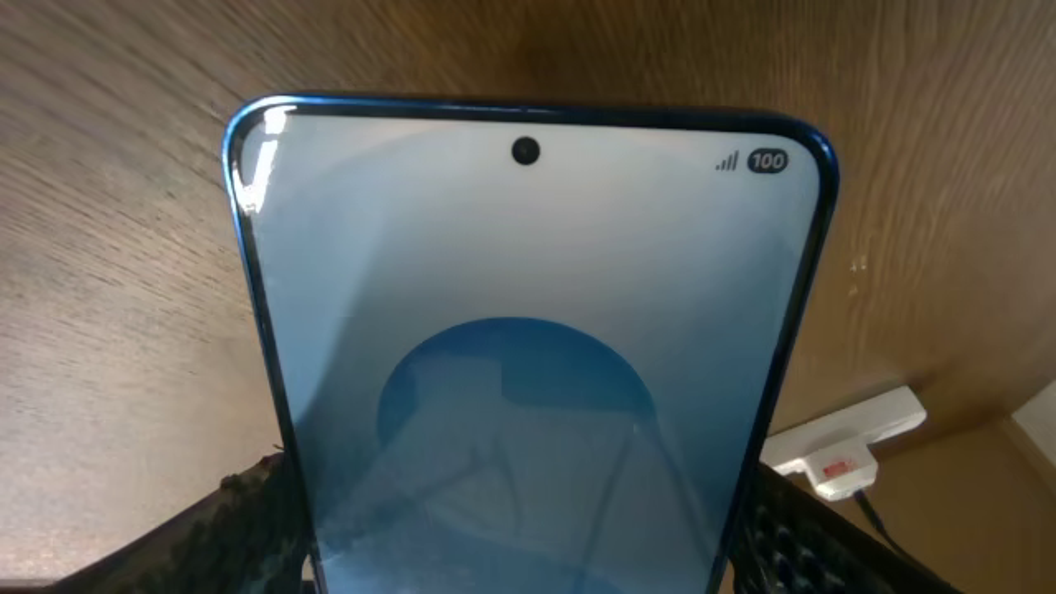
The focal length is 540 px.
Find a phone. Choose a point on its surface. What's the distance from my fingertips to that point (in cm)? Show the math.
Where the fingertips would meet: pixel (523, 487), depth ≈ 9.5 cm
Phone: pixel (530, 264), depth ≈ 7.3 cm
Forward = object depth − fingertip depth = 7.3 − 9.5 = -2.2 cm
Right of the fingertips ≈ 0.1 cm
Down from the fingertips ≈ -3.8 cm
Distance = √(forward² + right² + down²) = √((-2.2)² + 0.1² + (-3.8)²) = 4.4 cm
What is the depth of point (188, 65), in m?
0.102
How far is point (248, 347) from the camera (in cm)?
17.6
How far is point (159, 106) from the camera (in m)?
0.107
